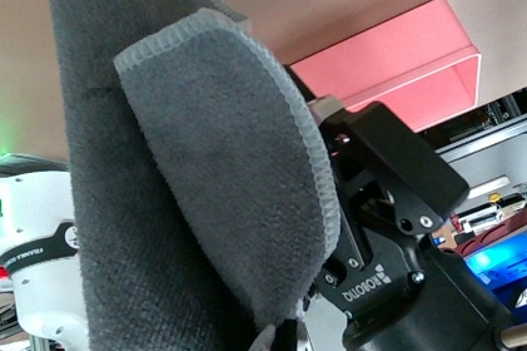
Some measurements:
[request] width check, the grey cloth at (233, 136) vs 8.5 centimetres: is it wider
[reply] Nope
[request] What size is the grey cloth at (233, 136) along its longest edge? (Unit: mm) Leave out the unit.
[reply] 96
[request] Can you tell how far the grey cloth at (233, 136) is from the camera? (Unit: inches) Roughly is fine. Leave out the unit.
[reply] 7
